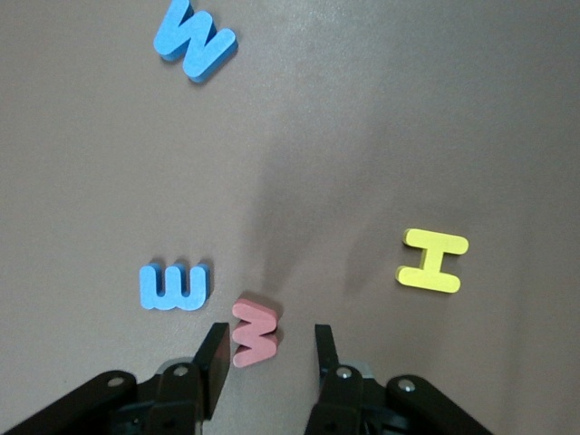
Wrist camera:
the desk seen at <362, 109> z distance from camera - 18.3 centimetres
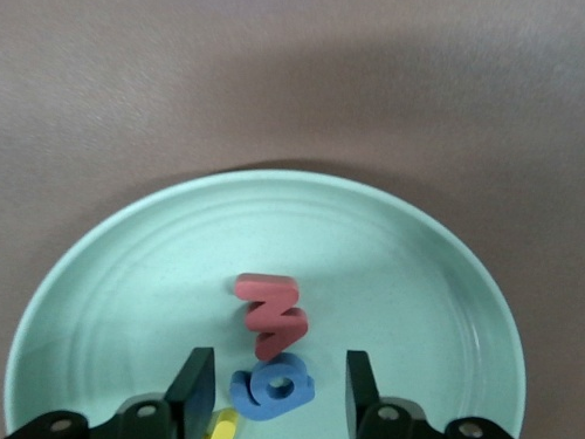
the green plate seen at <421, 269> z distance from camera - 17.9 centimetres
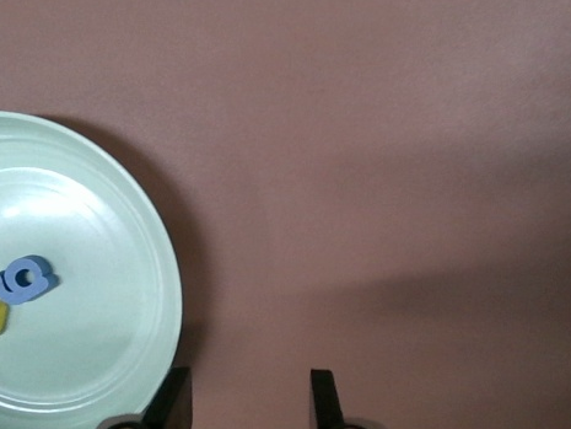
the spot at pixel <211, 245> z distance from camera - 27.7 centimetres
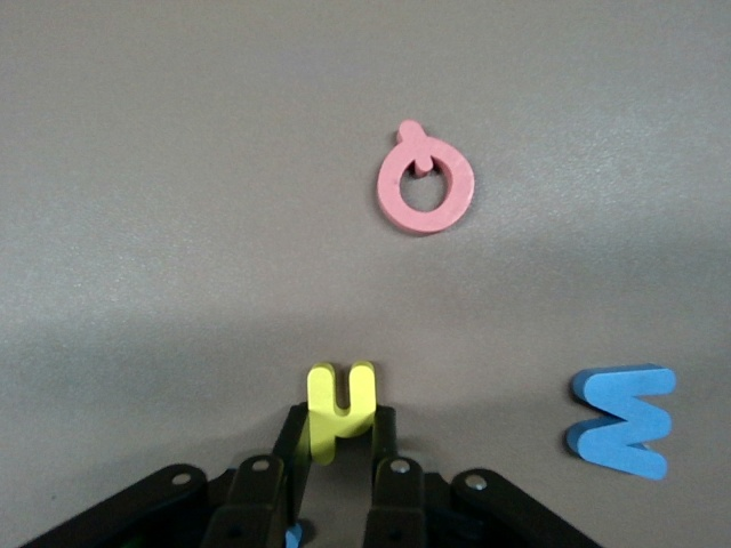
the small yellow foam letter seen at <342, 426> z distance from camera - 14.7 centimetres
